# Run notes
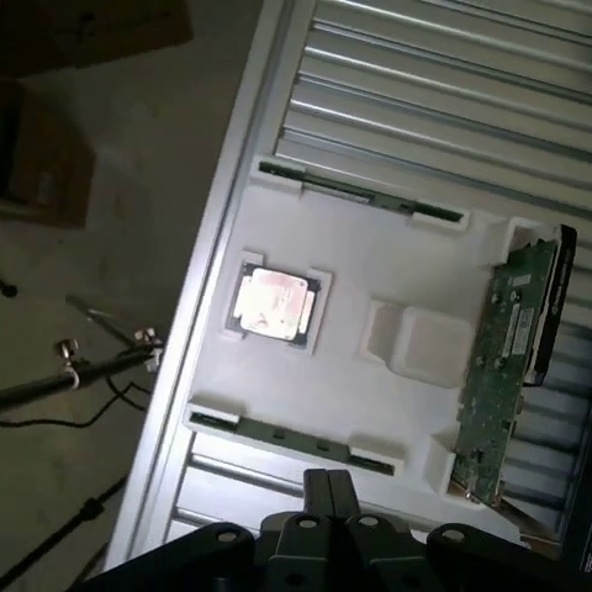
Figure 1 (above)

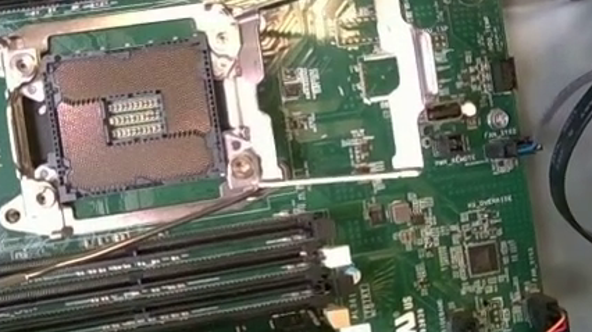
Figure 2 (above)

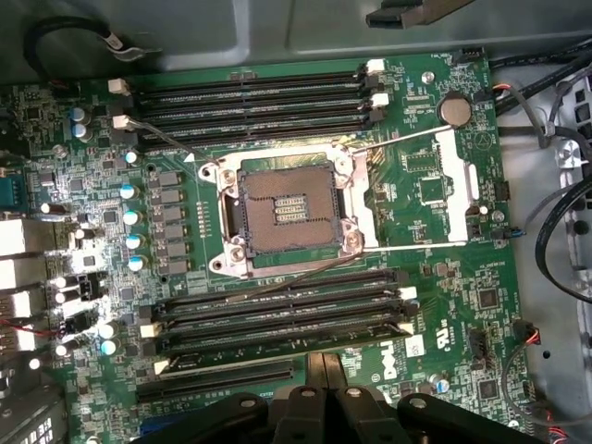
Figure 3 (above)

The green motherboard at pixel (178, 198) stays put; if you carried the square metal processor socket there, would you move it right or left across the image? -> left
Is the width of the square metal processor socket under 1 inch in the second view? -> no
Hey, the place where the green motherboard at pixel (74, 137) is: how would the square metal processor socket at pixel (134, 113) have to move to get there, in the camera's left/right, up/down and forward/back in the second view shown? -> left 0.8 inches / down 0.3 inches / back 0.1 inches
